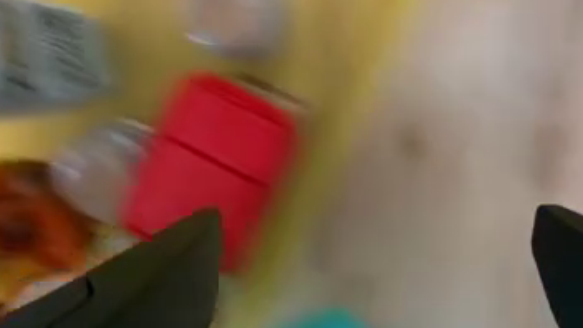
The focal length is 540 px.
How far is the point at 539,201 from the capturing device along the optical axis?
25.9 cm

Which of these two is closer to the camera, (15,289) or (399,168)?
(15,289)

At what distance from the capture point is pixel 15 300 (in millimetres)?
206

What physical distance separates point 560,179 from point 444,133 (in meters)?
0.06

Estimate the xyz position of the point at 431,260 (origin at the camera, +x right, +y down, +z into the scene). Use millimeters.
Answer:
(71, 49, 270)

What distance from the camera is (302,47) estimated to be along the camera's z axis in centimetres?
26.1

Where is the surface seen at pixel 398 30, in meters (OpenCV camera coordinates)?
(0.052, -0.065, 0.254)

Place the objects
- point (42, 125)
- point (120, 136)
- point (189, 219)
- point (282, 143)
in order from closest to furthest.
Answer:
point (189, 219) → point (282, 143) → point (120, 136) → point (42, 125)

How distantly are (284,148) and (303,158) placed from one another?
0.08 m

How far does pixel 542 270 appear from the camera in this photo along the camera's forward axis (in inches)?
3.96

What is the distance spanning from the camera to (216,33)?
208 millimetres

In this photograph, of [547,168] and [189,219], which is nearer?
[189,219]

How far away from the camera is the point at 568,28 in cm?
24.4

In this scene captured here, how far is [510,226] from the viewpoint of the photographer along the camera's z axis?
0.861 feet

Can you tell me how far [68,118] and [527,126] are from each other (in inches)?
9.08

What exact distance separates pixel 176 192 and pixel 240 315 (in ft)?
0.38

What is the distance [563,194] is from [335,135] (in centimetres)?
11.7

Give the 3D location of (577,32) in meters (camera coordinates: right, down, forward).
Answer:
(0.137, -0.063, 0.244)

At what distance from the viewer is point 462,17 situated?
24.9cm

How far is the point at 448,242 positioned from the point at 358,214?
0.155ft

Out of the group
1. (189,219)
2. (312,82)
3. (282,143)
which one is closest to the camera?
(189,219)

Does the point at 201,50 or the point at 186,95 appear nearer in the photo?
the point at 186,95

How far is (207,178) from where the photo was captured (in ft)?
0.63
